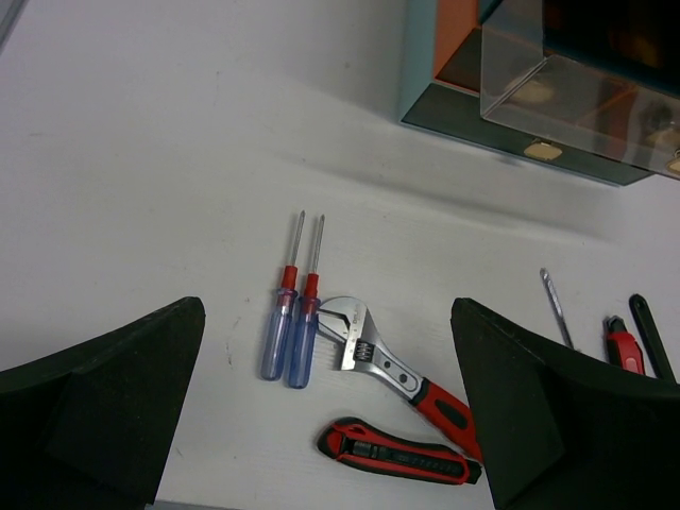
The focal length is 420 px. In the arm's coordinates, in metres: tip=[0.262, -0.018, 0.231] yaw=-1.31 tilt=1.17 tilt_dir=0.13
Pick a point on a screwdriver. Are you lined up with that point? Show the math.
Screwdriver: pixel (279, 321)
Where the gripper would land if lowered straight down: (260, 346)
Error right in the picture ≈ 0.015 m
Error up in the picture ≈ 0.021 m
Picture right, in the arm's axes = (cos(yaw), sin(yaw)) = (cos(-1.31), sin(-1.31)) = (0.258, -0.966)
Picture up, in the arm's axes = (-sin(yaw), cos(yaw)) = (0.966, 0.258)
Move = error right * picture right + error up * picture up = 0.015 * (0.258, -0.966) + 0.021 * (0.966, 0.258) = (0.024, -0.009) m
New position = tip + move = (0.262, -0.018) + (0.024, -0.009) = (0.286, -0.027) m
Distance to move = sqrt(0.024^2 + (-0.009)^2) = 0.026 m
Lined up (within 0.02 m)? 0.026 >= 0.02, so no
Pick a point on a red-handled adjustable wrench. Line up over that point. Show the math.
Red-handled adjustable wrench: pixel (345, 321)
Where the gripper would land if lowered straight down: (260, 346)
Error right in the picture ≈ 0.075 m
Error up in the picture ≈ 0.022 m
Picture right, in the arm's axes = (cos(yaw), sin(yaw)) = (cos(-1.31), sin(-1.31)) = (0.258, -0.966)
Picture up, in the arm's axes = (-sin(yaw), cos(yaw)) = (0.966, 0.258)
Move = error right * picture right + error up * picture up = 0.075 * (0.258, -0.966) + 0.022 * (0.966, 0.258) = (0.041, -0.067) m
New position = tip + move = (0.262, -0.018) + (0.041, -0.067) = (0.303, -0.085) m
Distance to move = sqrt(0.041^2 + (-0.067)^2) = 0.079 m
Lined up to begin with (within 0.02 m)? 0.079 >= 0.02, so no
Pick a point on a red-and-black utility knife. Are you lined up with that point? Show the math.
Red-and-black utility knife: pixel (351, 441)
Where the gripper would land if lowered straight down: (260, 346)
Error right in the picture ≈ 0.080 m
Error up in the picture ≈ -0.081 m
Picture right, in the arm's axes = (cos(yaw), sin(yaw)) = (cos(-1.31), sin(-1.31)) = (0.258, -0.966)
Picture up, in the arm's axes = (-sin(yaw), cos(yaw)) = (0.966, 0.258)
Move = error right * picture right + error up * picture up = 0.080 * (0.258, -0.966) + (-0.081) * (0.966, 0.258) = (-0.058, -0.098) m
New position = tip + move = (0.262, -0.018) + (-0.058, -0.098) = (0.204, -0.116) m
Distance to move = sqrt((-0.058)^2 + (-0.098)^2) = 0.114 m
Lined up (within 0.02 m)? 0.114 >= 0.02, so no
